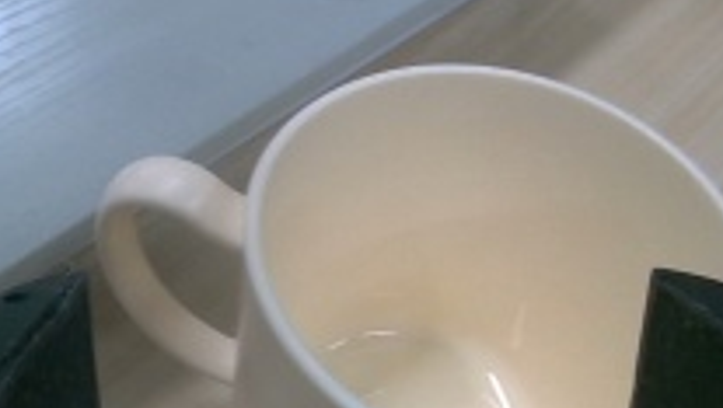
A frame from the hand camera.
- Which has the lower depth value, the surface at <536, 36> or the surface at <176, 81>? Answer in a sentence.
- In the depth comparison of the surface at <536, 36> and the surface at <176, 81>, the closer one is the surface at <176, 81>.
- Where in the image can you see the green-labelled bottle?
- I can't answer that: there isn't a green-labelled bottle in the photo.
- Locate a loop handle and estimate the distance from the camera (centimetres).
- <123, 263>, 15.7 centimeters
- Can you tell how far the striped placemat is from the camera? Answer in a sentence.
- This image doesn't seem to have a striped placemat in it.
